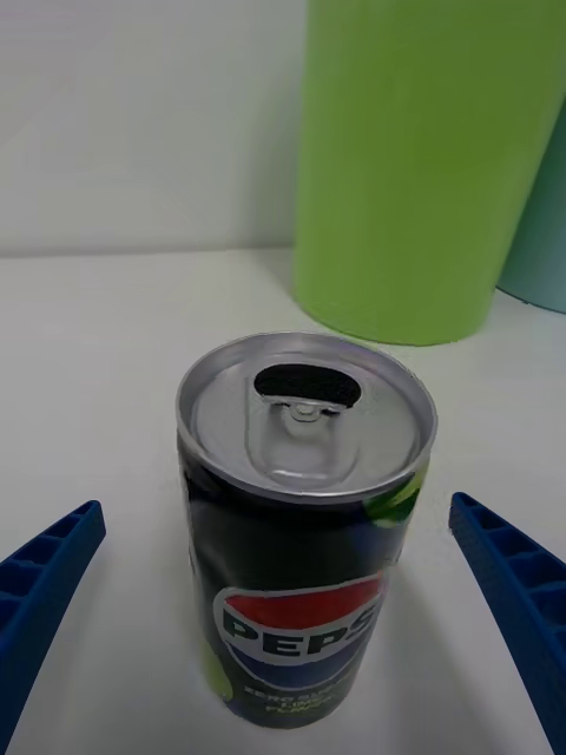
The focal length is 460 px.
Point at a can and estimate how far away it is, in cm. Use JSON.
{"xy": [295, 566], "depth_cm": 8.5}
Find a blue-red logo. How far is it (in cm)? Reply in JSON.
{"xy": [301, 609], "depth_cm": 9.3}
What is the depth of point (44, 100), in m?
0.351
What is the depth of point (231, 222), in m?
0.424
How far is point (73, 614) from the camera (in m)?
0.156
